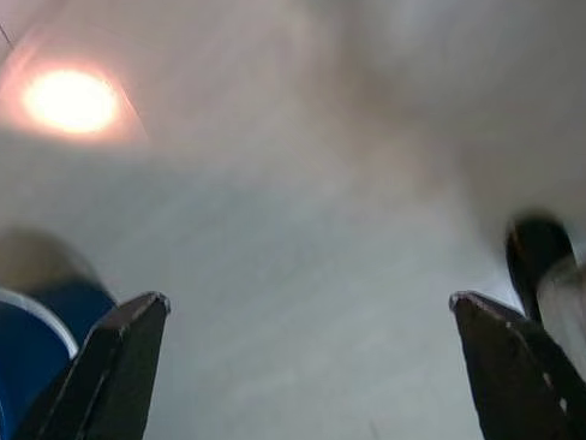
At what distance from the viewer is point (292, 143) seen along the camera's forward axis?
2.039 ft

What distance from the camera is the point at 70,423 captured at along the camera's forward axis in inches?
2.63

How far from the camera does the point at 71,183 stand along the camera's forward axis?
31.81 inches

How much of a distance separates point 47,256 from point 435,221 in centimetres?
65.2

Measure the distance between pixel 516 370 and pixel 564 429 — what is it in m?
0.015

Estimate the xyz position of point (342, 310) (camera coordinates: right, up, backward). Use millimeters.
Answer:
(63, -116, -624)

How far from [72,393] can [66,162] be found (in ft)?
2.687

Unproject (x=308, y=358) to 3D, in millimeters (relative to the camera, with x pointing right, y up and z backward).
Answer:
(20, -185, -650)

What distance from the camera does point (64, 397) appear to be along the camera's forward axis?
0.232 ft

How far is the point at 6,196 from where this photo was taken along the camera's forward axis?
0.855 metres

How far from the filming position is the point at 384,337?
0.608 meters

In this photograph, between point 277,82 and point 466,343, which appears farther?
point 277,82

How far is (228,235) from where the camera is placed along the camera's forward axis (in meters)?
0.668

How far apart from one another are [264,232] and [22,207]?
0.484 meters

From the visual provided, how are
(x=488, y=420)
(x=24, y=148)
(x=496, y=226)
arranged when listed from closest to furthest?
(x=488, y=420)
(x=496, y=226)
(x=24, y=148)

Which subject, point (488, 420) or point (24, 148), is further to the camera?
point (24, 148)

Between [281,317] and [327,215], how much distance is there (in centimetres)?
15.4

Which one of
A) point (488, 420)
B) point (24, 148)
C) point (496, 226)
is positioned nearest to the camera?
point (488, 420)

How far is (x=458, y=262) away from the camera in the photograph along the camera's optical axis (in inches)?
22.46

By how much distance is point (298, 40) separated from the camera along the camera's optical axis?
1.991ft

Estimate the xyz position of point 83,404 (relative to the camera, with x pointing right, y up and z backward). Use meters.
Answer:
(-0.031, -0.027, -0.070)

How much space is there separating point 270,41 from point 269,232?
24.1 centimetres

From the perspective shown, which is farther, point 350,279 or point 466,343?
point 350,279
